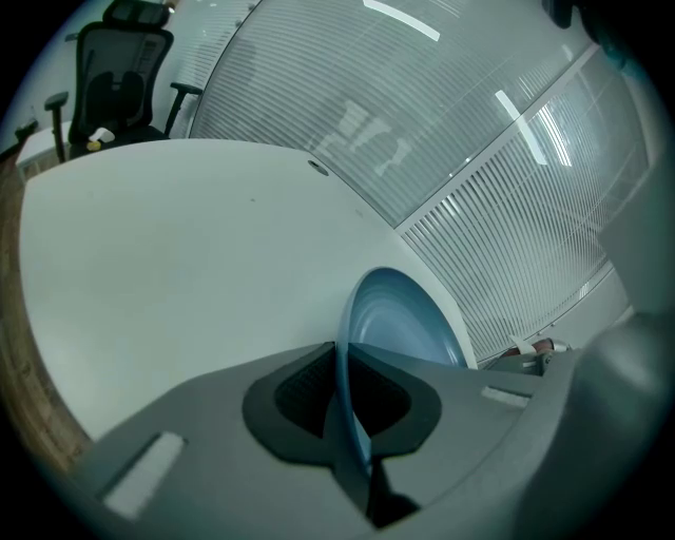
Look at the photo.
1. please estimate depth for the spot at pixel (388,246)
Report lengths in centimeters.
36cm.
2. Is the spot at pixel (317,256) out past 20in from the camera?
No.
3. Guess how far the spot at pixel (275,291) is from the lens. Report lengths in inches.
5in.
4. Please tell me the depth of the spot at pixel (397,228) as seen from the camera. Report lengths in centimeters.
52cm.
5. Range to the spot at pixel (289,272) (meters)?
0.14m.
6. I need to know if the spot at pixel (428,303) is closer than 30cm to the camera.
Yes.
